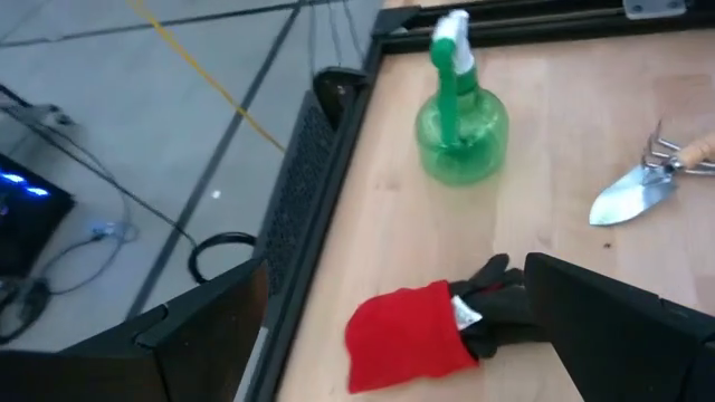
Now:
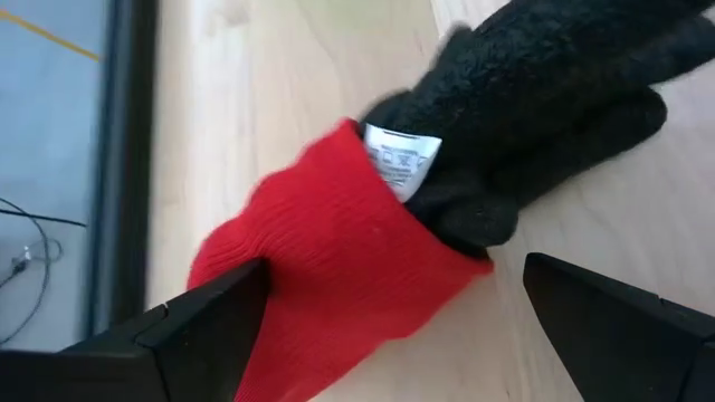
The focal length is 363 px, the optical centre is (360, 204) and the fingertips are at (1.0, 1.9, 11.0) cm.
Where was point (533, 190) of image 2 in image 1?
[505, 340]
